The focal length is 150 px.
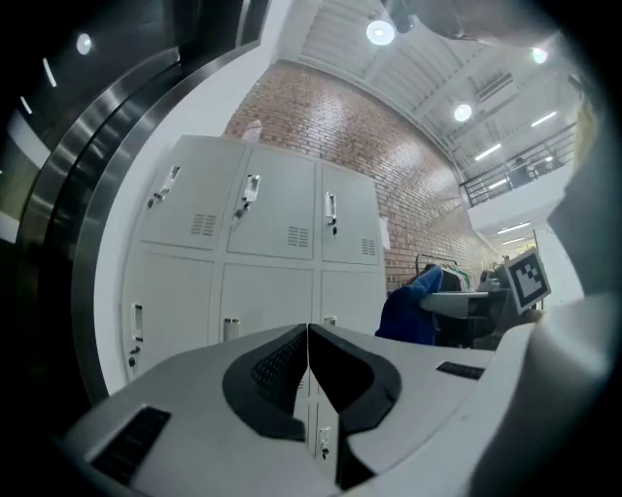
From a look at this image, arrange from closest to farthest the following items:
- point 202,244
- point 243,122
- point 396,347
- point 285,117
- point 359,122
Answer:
point 396,347, point 202,244, point 243,122, point 285,117, point 359,122

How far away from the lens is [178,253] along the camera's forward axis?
0.326m

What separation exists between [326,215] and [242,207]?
0.927 feet

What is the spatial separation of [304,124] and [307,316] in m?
1.613

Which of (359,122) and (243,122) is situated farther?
(359,122)

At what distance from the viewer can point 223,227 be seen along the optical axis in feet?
1.270

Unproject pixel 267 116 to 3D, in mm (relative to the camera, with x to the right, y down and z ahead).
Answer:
(-400, -1224, 1060)

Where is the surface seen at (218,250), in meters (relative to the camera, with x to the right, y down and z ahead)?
(-0.258, 0.007, 0.369)

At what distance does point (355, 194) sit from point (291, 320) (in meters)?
0.544

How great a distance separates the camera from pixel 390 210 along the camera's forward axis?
127.4 cm

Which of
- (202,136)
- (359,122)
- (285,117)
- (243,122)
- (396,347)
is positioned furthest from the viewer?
(359,122)

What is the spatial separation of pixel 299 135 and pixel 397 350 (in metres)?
1.510

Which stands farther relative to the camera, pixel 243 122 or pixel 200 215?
pixel 243 122

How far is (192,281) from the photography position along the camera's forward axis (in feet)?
1.072

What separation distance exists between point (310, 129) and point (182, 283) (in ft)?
5.110

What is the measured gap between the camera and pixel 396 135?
186.6 centimetres

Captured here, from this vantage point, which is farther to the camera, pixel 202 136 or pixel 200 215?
pixel 202 136

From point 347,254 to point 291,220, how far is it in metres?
0.228

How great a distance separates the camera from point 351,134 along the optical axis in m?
1.387

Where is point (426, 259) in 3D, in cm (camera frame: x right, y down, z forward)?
(117.7, 11.6, 127.1)

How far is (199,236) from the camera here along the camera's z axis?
358 millimetres

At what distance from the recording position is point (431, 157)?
2.345 meters

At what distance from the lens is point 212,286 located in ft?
1.124
